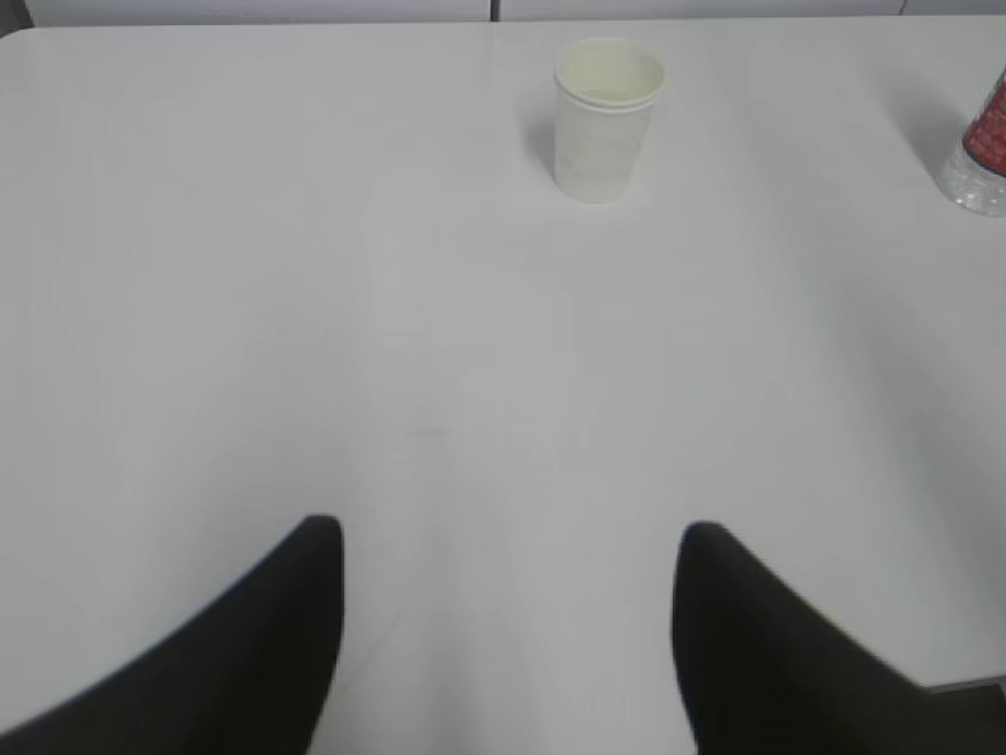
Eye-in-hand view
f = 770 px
longest side of the cup at <609, 79> (cm)	10.2
the cup at <609, 79> distance to camera (cm)	51.7
the cup at <609, 79> real width (cm)	5.9
